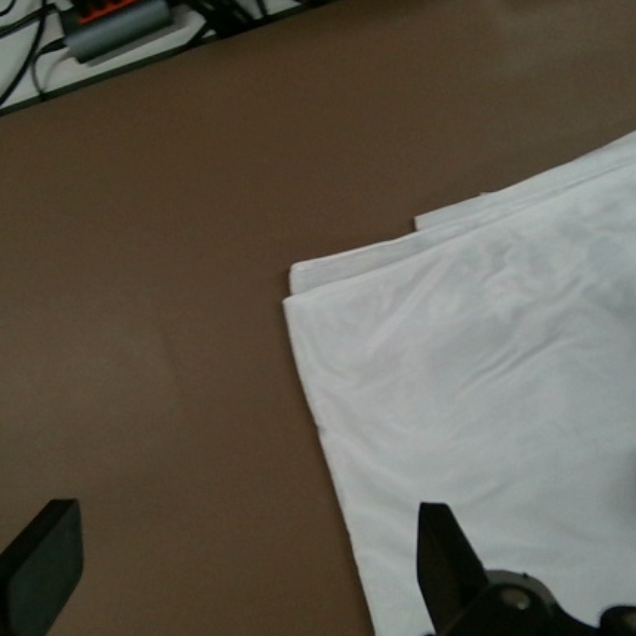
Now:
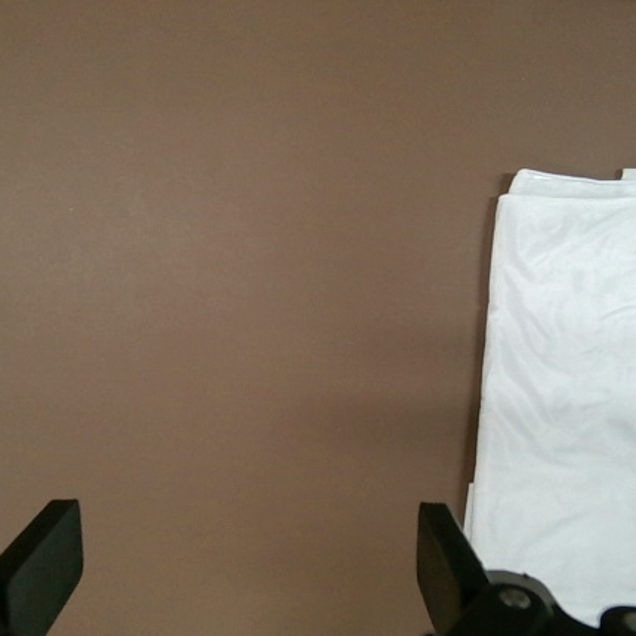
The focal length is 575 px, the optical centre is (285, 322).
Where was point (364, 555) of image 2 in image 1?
out of view
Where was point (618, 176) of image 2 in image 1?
[413, 227]
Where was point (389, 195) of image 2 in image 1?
[165, 342]
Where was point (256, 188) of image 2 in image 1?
[21, 385]
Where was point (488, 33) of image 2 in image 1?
[208, 125]
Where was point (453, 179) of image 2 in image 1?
[228, 298]
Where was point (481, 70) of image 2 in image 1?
[215, 168]
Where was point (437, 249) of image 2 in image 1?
[238, 382]
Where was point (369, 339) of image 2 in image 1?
[200, 508]
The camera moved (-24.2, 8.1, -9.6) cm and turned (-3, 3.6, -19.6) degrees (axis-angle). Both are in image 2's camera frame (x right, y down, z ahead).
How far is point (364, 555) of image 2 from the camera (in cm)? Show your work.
Match in image 1: out of view, so can't triangulate
Depth by eye ~ 61.8 cm
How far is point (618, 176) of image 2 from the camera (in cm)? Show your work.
Match in image 1: (413, 227)
Lens distortion: small
Without the rotation = (413, 227) rotated by (3, -3.6, 19.6) degrees = (406, 240)
Parallax in x = 406 - 618 = -212 px
Pixels from centre = 406 - 285 = 121 px
Depth = (focal length * move right - pixels from centre * move ahead) / parallax = (575 * (-24.2) - 121 * (-9.6)) / (-212) = (-13915 - (-1161.6)) / (-212) = -12753.4 / (-212) = 60.2 cm
